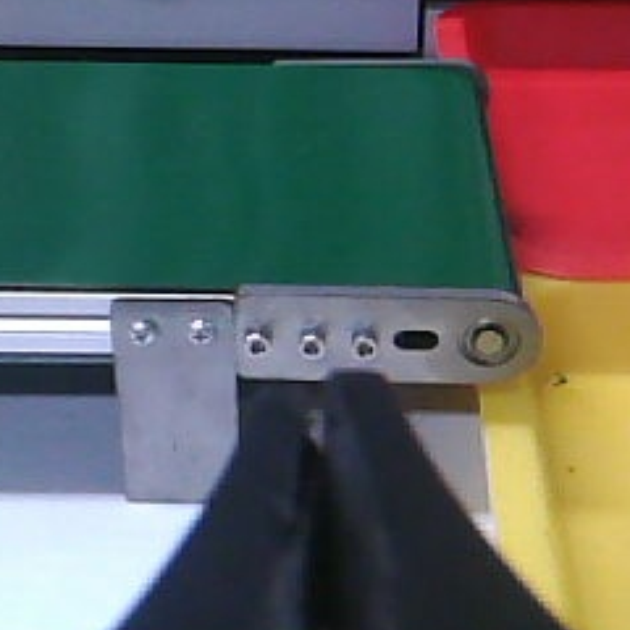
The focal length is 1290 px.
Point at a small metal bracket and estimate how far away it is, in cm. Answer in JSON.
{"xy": [174, 342], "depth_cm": 34.6}
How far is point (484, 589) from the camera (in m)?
0.078
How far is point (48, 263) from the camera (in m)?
0.355
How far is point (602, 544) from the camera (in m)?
0.351
